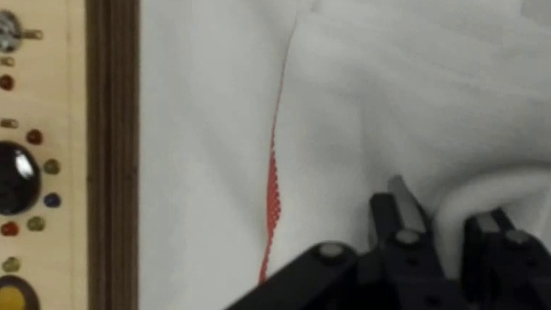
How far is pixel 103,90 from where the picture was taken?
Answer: 0.203 m from the camera.
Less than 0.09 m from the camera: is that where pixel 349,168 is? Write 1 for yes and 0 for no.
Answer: 0
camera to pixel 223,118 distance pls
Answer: 0.208 m or so.
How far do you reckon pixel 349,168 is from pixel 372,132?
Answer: Looks like 0.014 m.
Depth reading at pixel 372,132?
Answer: Pixel 372,132 sits about 0.161 m away.
